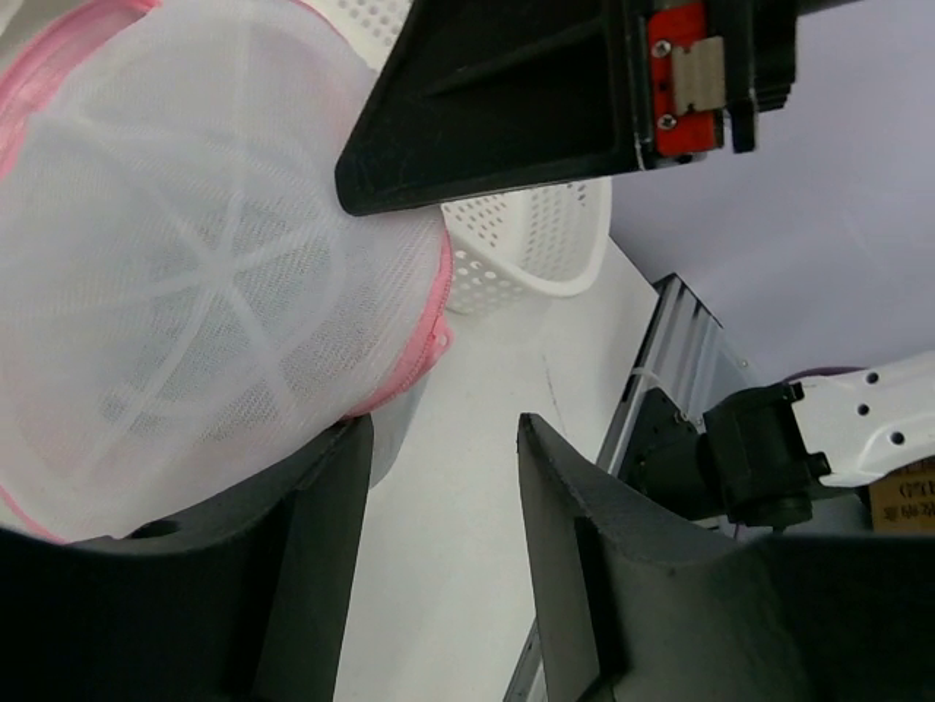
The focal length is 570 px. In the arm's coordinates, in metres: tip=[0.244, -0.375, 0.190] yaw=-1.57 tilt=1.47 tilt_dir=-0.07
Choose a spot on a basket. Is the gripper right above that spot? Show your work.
Basket: at (523, 242)
Going straight down, the gripper lands at: (234, 548)
Error right in the image: about 0.176 m
Error up in the image: about 0.280 m
Image right, in the arm's axes = (cos(yaw), sin(yaw)) = (cos(-1.57), sin(-1.57)) = (0.001, -1.000)
Image up, in the arm's axes = (-sin(yaw), cos(yaw)) = (1.000, 0.001)
Move = error right * image right + error up * image up = 0.176 * (0.001, -1.000) + 0.280 * (1.000, 0.001) = (0.280, -0.176) m
New position = tip + move = (0.244, -0.375) + (0.280, -0.176) = (0.524, -0.551) m
Length of the move = sqrt(0.280^2 + (-0.176)^2) = 0.331 m
Lined up (within 0.02 m)? 0.331 >= 0.02, so no
